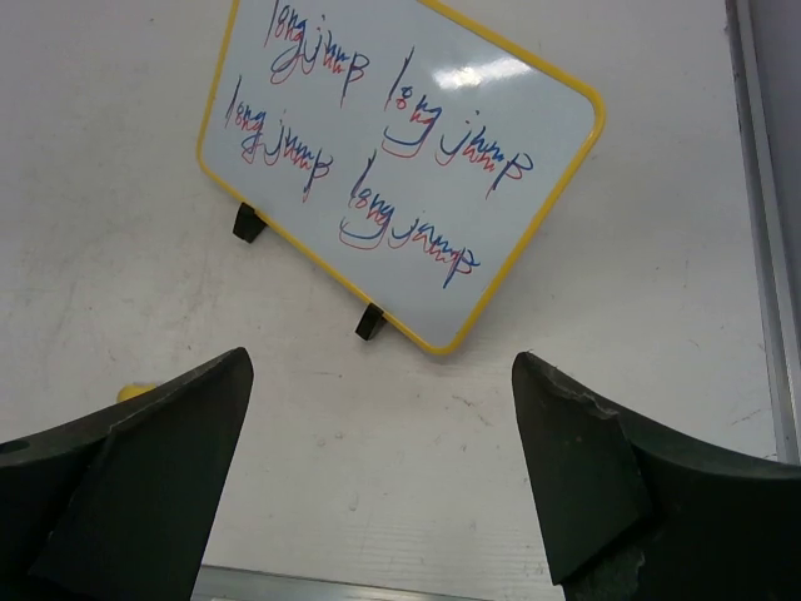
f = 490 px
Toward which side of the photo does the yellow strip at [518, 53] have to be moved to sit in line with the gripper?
left
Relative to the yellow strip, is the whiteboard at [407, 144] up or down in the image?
down
